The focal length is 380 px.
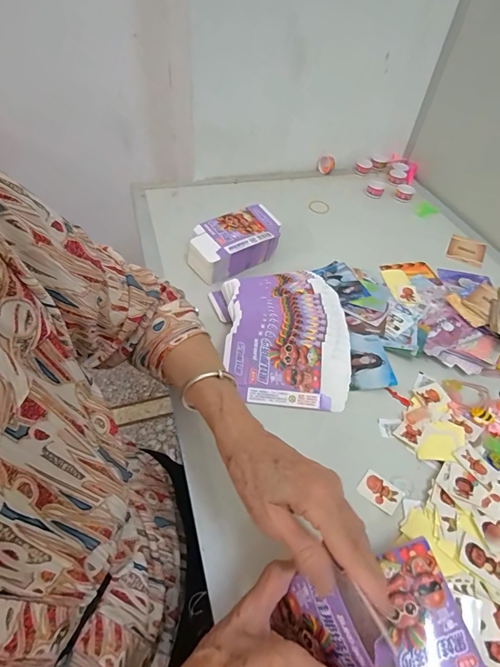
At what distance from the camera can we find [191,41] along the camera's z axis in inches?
29.33

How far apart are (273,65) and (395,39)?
227 millimetres

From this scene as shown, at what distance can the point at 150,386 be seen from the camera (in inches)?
46.92

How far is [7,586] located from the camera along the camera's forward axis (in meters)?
0.217

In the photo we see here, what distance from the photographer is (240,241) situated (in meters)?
0.571

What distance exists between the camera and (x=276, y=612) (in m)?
0.291

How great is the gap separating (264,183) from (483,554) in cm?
72.1

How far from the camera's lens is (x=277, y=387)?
0.455m

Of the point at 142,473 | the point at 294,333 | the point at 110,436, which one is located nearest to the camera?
the point at 110,436

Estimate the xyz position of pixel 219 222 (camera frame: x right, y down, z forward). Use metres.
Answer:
(-0.048, -0.177, 0.599)

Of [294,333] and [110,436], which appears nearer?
[110,436]

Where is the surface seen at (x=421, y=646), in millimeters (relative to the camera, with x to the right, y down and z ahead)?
(133, 243, 292)

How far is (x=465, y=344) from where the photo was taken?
20.14 inches

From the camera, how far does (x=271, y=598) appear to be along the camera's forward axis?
0.889ft

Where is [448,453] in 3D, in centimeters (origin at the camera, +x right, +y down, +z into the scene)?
(21.8, 13.1, 41.3)

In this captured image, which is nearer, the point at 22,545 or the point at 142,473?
the point at 22,545

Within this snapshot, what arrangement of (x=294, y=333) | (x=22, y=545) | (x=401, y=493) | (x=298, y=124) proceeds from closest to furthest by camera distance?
(x=22, y=545)
(x=401, y=493)
(x=294, y=333)
(x=298, y=124)

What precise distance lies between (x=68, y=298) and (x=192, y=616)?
0.403 metres

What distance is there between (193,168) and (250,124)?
16.5 centimetres

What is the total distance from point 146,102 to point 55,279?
75.0 cm

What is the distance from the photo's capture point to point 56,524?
23.9cm

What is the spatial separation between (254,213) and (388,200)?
34.6cm

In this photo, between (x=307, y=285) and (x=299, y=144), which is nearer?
(x=307, y=285)
